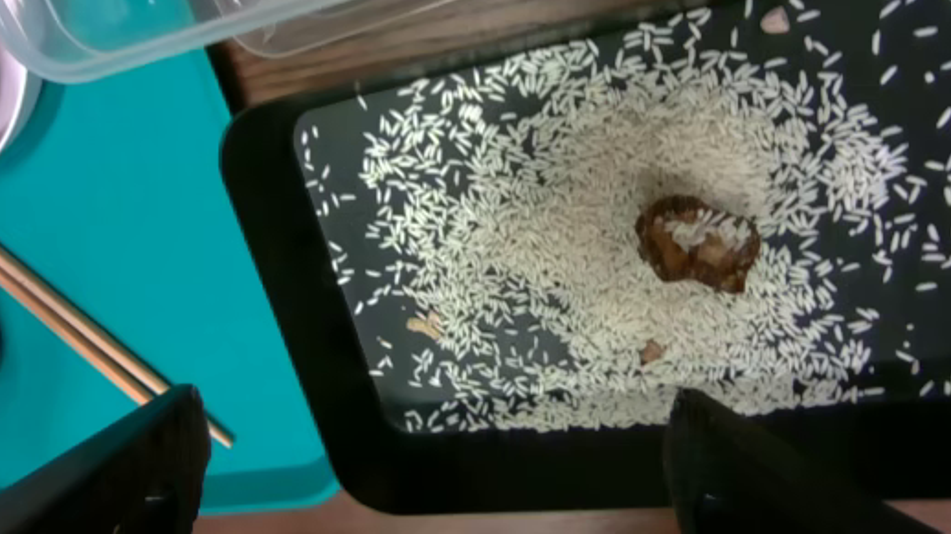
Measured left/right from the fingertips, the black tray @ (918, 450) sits 18.3 cm to the right.
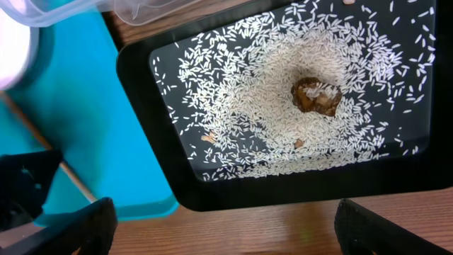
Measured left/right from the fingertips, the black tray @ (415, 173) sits 18.3 cm to the right.
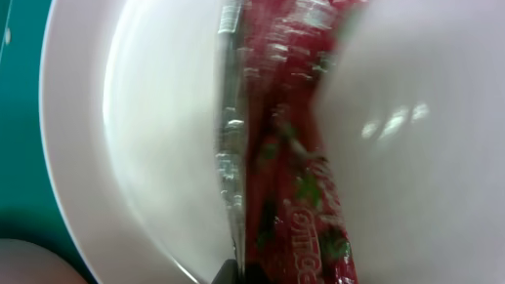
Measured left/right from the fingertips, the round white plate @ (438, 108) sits 6.2 cm to the right.
